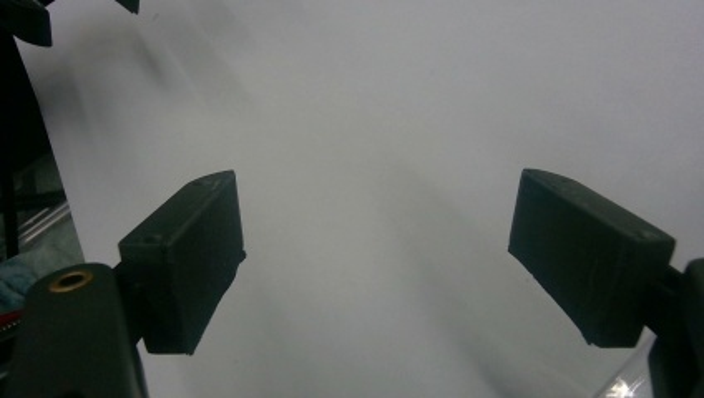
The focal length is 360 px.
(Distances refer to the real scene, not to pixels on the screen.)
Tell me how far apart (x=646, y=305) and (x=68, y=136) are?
0.372m

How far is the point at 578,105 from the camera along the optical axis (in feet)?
0.632

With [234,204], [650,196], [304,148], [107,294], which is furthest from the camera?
[304,148]

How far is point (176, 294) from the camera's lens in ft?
0.227

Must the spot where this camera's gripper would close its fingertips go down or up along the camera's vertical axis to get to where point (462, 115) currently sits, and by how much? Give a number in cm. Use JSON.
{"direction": "up", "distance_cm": 5.5}

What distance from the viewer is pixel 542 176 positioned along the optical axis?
0.094 meters

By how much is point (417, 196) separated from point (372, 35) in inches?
5.27

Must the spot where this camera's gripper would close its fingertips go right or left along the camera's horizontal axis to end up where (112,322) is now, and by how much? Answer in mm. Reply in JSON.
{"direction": "left", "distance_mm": 47}

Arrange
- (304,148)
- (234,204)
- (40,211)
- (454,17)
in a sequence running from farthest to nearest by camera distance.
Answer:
(40,211)
(454,17)
(304,148)
(234,204)

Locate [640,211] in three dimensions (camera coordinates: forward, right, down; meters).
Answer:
(0.161, 0.130, 0.006)

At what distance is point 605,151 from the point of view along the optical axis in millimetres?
177

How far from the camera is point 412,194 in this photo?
0.193m

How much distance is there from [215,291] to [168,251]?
2.2 centimetres

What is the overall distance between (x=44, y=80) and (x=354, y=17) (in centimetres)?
30.6

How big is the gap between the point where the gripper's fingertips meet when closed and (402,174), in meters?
0.092

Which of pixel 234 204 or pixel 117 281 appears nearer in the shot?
pixel 117 281

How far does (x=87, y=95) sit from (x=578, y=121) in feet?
1.229

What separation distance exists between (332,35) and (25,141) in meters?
1.280

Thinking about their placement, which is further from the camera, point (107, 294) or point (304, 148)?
point (304, 148)

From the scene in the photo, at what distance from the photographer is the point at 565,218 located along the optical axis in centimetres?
8.3

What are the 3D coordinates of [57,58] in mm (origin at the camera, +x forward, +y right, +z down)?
(354, -291, -138)

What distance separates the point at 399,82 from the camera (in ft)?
0.758

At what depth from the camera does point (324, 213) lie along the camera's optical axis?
0.201m

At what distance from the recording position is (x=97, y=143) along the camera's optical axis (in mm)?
279

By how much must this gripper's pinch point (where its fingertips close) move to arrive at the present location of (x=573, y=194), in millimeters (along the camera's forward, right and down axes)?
(-28, 44, -7)

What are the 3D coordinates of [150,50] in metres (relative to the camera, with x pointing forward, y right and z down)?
(0.319, -0.179, -0.132)
